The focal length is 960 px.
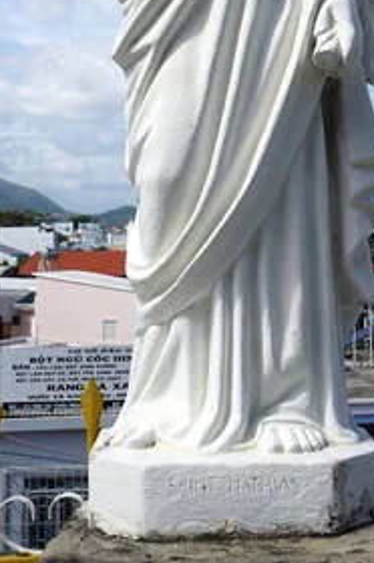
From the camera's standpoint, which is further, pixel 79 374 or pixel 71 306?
pixel 71 306

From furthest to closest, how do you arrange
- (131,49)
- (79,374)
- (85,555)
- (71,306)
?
(71,306), (79,374), (131,49), (85,555)

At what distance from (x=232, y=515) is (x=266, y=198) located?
3.07 ft

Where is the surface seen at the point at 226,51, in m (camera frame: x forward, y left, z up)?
(2.99, -0.12, 0.73)

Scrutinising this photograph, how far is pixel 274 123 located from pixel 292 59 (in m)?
0.23

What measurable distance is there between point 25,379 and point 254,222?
38.2 ft

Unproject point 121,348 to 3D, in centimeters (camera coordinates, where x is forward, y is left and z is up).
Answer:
(1484, 99, -100)

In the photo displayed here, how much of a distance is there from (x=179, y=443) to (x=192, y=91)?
1.07 metres

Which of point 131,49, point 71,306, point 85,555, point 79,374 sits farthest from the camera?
point 71,306

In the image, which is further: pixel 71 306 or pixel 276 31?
pixel 71 306

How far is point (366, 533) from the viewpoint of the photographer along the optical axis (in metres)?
2.77

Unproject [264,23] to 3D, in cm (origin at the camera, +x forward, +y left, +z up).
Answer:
(301, -25, 83)

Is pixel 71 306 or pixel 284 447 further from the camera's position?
pixel 71 306

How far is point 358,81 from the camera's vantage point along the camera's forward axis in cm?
310

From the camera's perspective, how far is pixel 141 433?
9.67 feet

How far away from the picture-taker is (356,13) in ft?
9.85

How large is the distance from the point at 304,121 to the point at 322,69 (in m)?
0.18

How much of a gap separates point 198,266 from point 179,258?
6 cm

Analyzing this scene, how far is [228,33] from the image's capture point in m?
2.99

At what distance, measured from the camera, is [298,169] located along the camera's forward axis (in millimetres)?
3046

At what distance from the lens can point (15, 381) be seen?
561 inches

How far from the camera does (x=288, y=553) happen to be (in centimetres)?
262

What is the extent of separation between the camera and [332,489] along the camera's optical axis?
9.00ft
